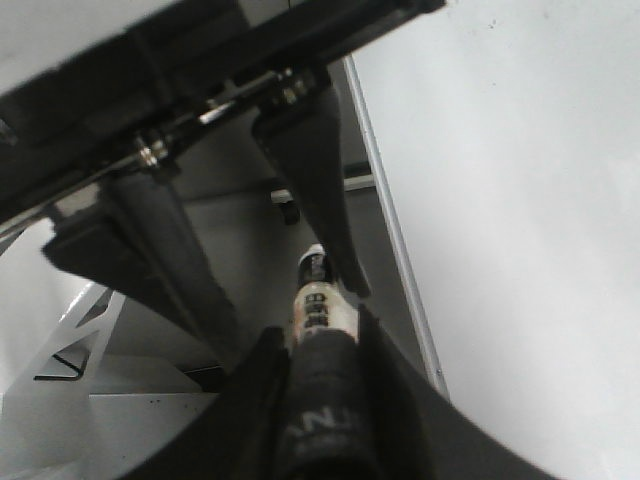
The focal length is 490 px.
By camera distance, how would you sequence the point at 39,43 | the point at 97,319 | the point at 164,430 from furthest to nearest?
the point at 164,430
the point at 97,319
the point at 39,43

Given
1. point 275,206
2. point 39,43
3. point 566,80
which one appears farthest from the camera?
point 275,206

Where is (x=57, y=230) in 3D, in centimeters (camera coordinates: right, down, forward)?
(-7.5, 0.1, 14.4)

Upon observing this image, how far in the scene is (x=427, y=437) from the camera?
0.221ft

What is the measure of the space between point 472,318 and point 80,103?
0.371 meters

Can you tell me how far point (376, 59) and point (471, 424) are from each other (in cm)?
54.1

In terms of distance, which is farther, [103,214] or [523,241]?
[523,241]

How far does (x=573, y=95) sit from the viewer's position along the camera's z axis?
0.355 metres

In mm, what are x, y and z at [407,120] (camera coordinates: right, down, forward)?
(94, -112, 511)

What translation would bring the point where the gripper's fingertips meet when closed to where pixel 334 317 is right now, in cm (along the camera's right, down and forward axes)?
(0.2, -0.8, 1.6)

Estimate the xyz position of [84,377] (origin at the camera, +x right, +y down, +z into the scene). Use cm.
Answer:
(-24.3, 15.6, 52.0)

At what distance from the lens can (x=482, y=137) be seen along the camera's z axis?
0.424 m

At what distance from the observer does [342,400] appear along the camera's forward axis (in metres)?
0.081

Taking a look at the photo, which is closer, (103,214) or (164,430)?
(103,214)

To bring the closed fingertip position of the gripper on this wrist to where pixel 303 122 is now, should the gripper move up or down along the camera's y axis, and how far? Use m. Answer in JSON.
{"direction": "up", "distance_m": 0.062}

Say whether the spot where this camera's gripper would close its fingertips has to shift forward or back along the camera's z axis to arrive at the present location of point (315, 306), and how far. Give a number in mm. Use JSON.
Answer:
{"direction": "forward", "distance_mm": 21}

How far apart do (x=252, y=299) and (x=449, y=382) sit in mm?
808

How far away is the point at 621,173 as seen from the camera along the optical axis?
32.4cm

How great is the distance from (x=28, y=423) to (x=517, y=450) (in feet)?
1.412

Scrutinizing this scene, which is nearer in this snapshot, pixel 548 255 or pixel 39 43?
pixel 39 43

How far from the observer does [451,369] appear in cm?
43.1

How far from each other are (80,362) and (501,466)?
1.741 feet

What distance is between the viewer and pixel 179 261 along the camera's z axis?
0.144m

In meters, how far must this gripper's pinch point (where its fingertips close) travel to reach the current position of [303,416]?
0.041

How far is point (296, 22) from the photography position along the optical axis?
0.408ft

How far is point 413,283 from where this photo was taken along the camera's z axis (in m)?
0.482

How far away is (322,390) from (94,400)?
56.0 centimetres
